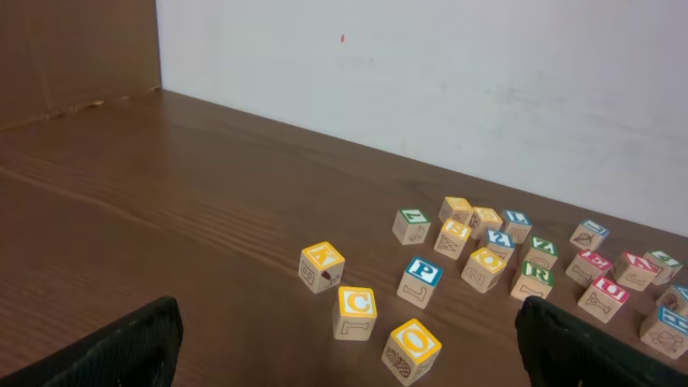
Question: Farther one, point (249, 125) or point (559, 76)?
Answer: point (249, 125)

Question: Farther one, point (638, 198) or point (6, 165)?
Answer: point (638, 198)

Question: Farther one, point (531, 176) or point (468, 371)?
Answer: point (531, 176)

